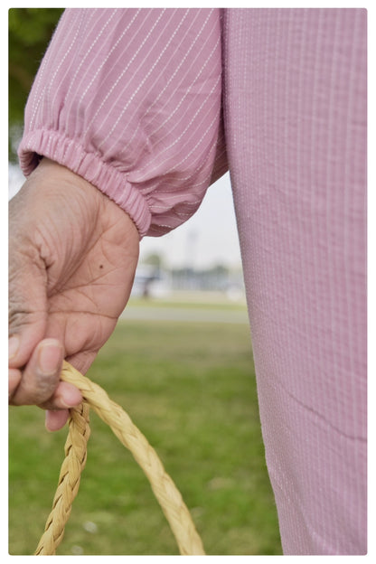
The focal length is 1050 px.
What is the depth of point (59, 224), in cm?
65.1
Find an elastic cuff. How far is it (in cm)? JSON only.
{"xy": [86, 171], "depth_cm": 67.1}
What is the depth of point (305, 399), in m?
0.612
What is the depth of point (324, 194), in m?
0.594
